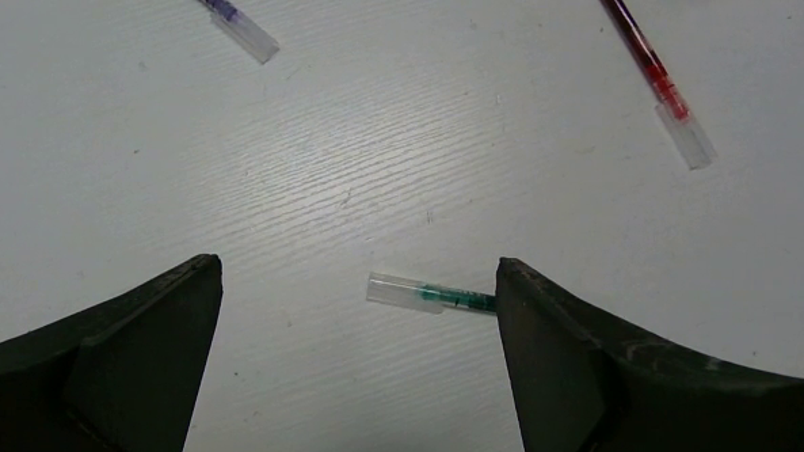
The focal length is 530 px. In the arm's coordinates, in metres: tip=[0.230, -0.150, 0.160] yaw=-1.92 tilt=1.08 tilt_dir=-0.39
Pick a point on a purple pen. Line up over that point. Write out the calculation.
Purple pen: at (256, 41)
Where the gripper would land: (347, 292)
Offset right in the picture ≈ -0.057 m
Offset up in the picture ≈ 0.147 m
Picture right, in the arm's axes = (cos(yaw), sin(yaw)) = (cos(-1.92), sin(-1.92)) = (-0.342, -0.940)
Picture up, in the arm's axes = (-sin(yaw), cos(yaw)) = (0.940, -0.342)
Move = offset right * picture right + offset up * picture up = -0.057 * (-0.342, -0.940) + 0.147 * (0.940, -0.342) = (0.158, 0.003) m
Goal = tip + move = (0.230, -0.150) + (0.158, 0.003) = (0.388, -0.147) m
Length of the move = sqrt(0.158^2 + 0.003^2) = 0.158 m
Lined up already (within 0.02 m)? 0.158 >= 0.02, so no
